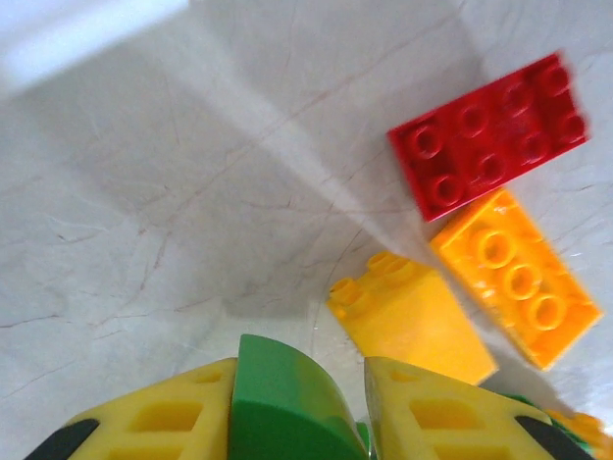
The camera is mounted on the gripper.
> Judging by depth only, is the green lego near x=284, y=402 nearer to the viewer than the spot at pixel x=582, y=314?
Yes.
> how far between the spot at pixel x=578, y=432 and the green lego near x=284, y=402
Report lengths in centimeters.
14.3 centimeters.
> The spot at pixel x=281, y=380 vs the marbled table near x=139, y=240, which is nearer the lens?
The spot at pixel x=281, y=380.
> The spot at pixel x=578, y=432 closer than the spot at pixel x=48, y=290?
No.
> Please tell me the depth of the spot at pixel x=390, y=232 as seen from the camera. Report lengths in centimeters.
14.0 centimeters.
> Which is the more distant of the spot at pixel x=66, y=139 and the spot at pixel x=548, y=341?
The spot at pixel x=548, y=341.
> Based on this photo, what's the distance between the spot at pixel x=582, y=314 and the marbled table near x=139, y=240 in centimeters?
16.1 centimeters.
